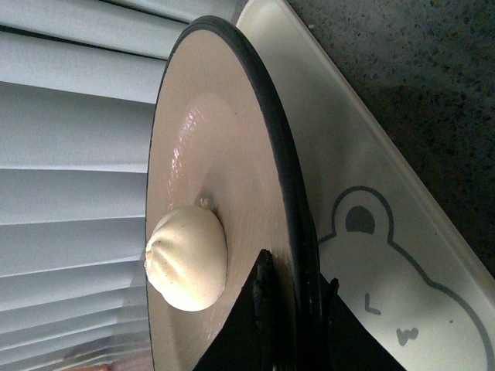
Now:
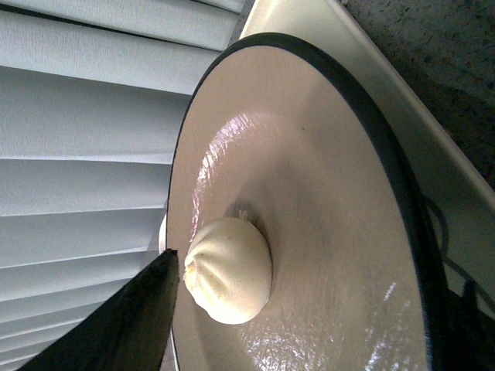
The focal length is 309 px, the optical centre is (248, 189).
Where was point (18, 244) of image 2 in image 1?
[12, 254]
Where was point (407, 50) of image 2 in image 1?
[359, 68]
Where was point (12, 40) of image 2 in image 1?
[15, 58]
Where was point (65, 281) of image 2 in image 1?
[58, 292]
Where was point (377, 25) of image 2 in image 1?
[336, 46]
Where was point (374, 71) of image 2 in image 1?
[334, 85]
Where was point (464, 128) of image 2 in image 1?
[403, 132]
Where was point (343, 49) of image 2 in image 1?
[310, 66]
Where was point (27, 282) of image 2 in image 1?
[19, 293]
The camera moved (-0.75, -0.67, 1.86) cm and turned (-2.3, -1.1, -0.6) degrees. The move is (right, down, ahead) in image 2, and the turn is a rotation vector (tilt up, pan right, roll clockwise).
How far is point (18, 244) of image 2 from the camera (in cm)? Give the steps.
Same point in image 1: (12, 254)
Lens distortion: small
Without the rotation = (12, 254) rotated by (2.3, 1.1, 0.6) degrees = (22, 238)
Shift in y = 238 - 244 = -6 px, too small to triangulate
Depth by eye: about 47.3 cm
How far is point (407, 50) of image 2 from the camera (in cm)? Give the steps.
Same point in image 1: (359, 68)
Lens distortion: small
Without the rotation = (359, 68) rotated by (2.3, 1.1, 0.6) degrees = (369, 54)
Shift in x = 369 - 407 = -38 px
Pixels from centre = 369 - 248 = 121 px
Depth = (focal length * move right - pixels from centre * move ahead) / shift = (309 * (-0.75) - 121 * 1.86) / (-38) = (-231.75 - 225.06) / (-38) = -456.81 / (-38) = 12.0 cm
